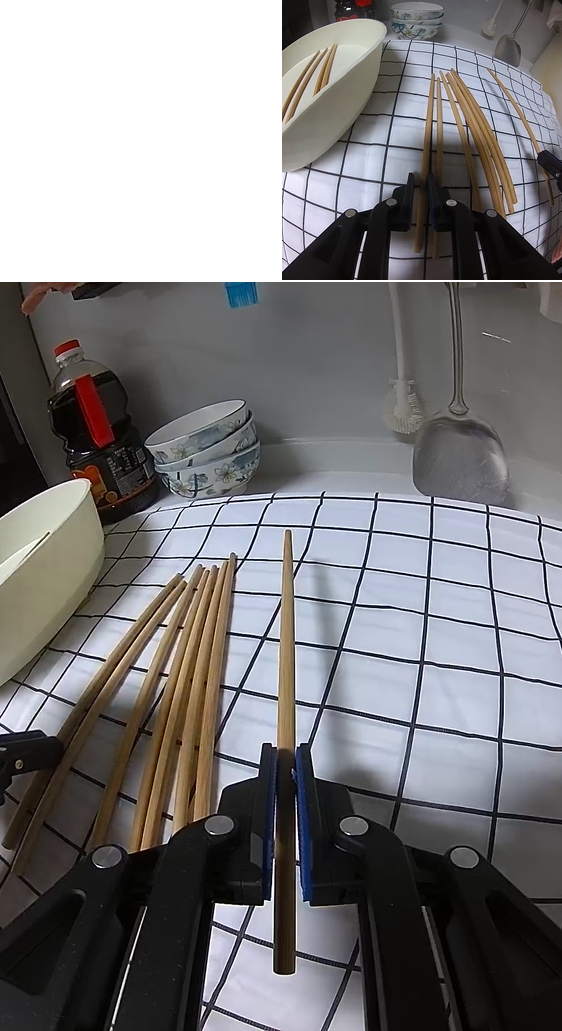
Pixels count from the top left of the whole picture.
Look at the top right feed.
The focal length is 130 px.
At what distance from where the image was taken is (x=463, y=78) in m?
0.207

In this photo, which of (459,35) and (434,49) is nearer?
(434,49)

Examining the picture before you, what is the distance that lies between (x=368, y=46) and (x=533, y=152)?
0.341 metres

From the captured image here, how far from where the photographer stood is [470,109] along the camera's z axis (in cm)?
17.6

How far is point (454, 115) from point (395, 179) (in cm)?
10.7

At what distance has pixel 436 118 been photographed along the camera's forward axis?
161mm

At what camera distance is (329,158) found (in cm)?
12.0

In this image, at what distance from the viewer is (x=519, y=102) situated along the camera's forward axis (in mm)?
215

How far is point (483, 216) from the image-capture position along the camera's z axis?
6.4 cm

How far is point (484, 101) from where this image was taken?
0.192m

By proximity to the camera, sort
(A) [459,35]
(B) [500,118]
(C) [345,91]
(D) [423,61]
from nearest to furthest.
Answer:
(C) [345,91], (B) [500,118], (D) [423,61], (A) [459,35]

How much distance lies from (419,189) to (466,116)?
0.111 m

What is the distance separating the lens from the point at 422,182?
0.126m

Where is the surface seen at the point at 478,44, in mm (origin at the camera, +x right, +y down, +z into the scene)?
(176, -298, 304)

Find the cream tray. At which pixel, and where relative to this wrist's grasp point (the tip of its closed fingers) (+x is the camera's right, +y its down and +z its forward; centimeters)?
(338, 120), offset (-7.0, -5.6, -3.2)

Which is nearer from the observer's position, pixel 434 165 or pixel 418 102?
pixel 434 165

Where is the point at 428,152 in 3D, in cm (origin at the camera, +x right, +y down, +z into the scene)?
(0.7, 1.3, 14.1)

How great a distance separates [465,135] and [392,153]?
8.9 cm
